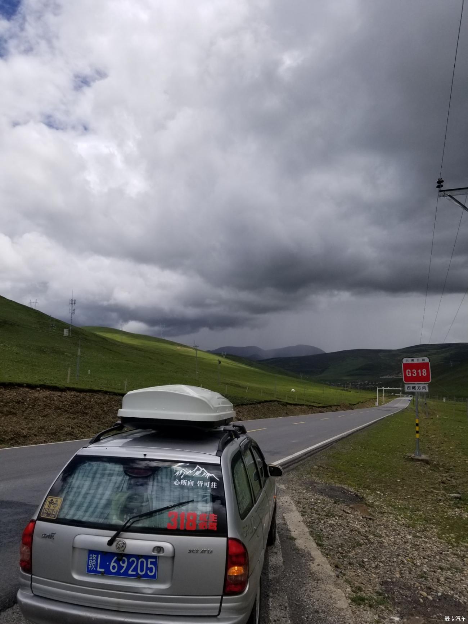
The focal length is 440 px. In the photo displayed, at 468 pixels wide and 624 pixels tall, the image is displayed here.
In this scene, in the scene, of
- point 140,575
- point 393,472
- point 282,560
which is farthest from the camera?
point 393,472

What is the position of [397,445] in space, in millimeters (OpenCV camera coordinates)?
(8030, 6522, 21578)

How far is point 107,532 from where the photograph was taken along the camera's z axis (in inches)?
130

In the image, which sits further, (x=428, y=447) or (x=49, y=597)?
(x=428, y=447)

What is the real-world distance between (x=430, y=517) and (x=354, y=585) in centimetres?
457

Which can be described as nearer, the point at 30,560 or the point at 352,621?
the point at 30,560

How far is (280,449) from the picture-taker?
54.3 feet

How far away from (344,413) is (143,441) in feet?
176

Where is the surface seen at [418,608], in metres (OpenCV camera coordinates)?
(2.01, 3.23, 4.80)

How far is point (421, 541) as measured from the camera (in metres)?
7.32

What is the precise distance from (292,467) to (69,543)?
34.0 ft

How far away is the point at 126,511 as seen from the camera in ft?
11.1

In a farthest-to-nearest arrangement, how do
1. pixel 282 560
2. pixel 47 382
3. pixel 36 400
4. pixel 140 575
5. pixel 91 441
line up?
pixel 47 382
pixel 36 400
pixel 282 560
pixel 91 441
pixel 140 575

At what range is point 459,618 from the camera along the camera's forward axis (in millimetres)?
4652

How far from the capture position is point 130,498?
11.3 ft

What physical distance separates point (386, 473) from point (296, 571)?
9077 mm

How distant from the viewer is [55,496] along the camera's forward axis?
360 centimetres

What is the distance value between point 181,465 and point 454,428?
3577 cm

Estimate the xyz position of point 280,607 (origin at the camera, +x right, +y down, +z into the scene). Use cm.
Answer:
(47, 301, 448)

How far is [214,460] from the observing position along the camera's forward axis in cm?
362

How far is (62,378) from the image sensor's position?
112ft

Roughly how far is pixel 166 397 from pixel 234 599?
5.74ft
